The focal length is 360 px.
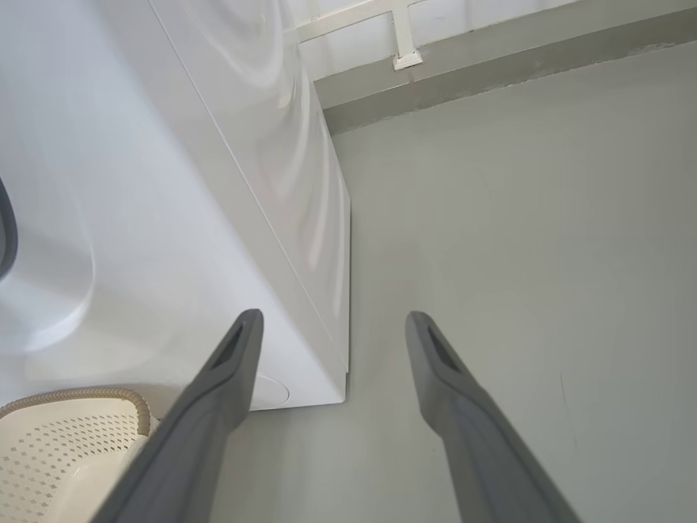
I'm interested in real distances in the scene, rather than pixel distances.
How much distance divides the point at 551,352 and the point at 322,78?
33.61 inches

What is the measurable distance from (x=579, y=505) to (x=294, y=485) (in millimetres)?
277

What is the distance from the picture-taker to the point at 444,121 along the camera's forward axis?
2.672 feet

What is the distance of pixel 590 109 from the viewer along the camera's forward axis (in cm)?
68.8

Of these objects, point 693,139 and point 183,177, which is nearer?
point 183,177

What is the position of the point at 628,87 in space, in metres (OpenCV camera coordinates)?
(0.538, -0.334, 0.702)

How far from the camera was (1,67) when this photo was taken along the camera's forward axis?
15.0cm

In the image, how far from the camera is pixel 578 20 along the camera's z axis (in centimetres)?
79.6

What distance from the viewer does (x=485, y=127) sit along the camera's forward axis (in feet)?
2.467

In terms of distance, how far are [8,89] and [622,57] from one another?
1035 millimetres

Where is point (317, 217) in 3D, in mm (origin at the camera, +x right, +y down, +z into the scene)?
(-37, -55, 441)

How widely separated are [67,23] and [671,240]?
623 mm

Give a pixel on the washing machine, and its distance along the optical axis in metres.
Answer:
(183, 181), 0.197 metres

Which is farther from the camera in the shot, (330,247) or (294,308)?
(330,247)

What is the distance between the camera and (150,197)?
0.205 metres

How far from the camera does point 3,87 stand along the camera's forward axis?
0.563 feet

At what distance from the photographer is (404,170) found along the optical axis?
734mm
